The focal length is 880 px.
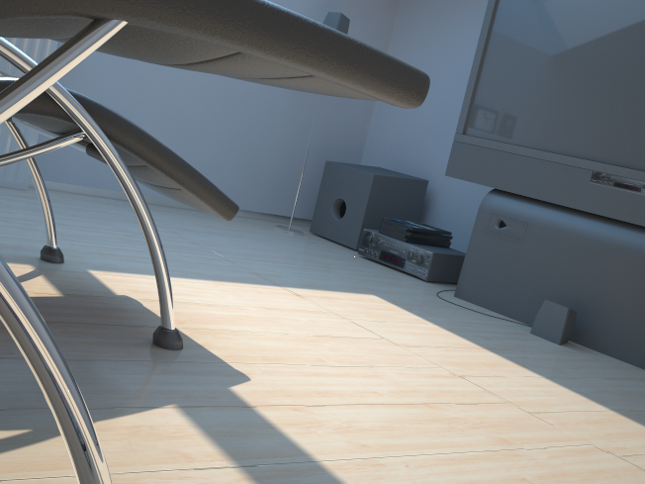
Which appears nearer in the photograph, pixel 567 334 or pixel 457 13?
pixel 567 334

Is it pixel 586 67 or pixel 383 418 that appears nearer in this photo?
pixel 383 418

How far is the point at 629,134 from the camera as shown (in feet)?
11.2

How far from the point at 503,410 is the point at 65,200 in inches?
93.5

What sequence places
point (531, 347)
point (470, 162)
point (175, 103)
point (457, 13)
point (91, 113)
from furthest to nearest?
point (457, 13), point (175, 103), point (470, 162), point (531, 347), point (91, 113)

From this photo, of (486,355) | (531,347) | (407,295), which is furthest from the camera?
(407,295)

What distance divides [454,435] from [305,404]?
34 cm

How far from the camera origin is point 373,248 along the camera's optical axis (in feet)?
14.1

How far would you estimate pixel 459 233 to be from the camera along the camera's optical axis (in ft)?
15.2

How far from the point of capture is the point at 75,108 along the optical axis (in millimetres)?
1779

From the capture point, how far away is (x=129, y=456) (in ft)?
4.67

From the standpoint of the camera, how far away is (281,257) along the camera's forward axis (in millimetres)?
3772

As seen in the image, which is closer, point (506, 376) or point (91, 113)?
point (91, 113)

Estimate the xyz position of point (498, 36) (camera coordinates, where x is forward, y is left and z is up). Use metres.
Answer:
(3.87, -0.77, 0.90)

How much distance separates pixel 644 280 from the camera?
130 inches

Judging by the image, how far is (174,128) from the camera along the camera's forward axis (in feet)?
14.5

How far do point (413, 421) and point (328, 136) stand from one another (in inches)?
128

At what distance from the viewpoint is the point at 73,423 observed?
2.80 feet

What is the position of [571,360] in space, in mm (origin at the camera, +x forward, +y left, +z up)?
(3102, -846, -403)

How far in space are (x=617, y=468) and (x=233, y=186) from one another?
120 inches

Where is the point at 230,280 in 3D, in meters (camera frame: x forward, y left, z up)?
(3.02, 0.32, -0.13)

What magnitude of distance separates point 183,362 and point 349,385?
1.36 feet

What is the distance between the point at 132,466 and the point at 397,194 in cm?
336
